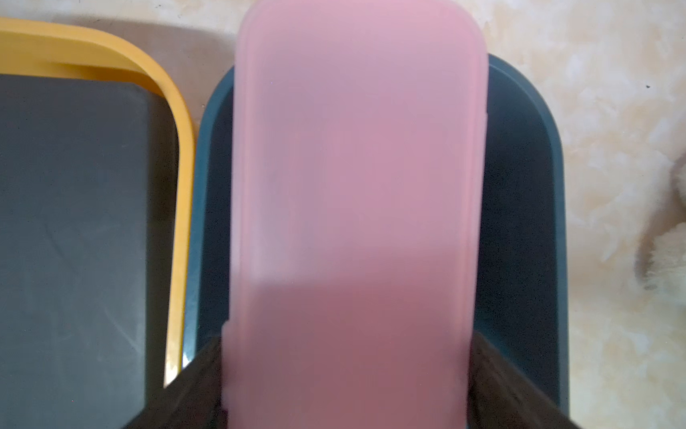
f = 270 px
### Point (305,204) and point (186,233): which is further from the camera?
point (186,233)

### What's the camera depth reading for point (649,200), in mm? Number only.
212

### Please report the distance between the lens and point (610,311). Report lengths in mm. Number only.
206

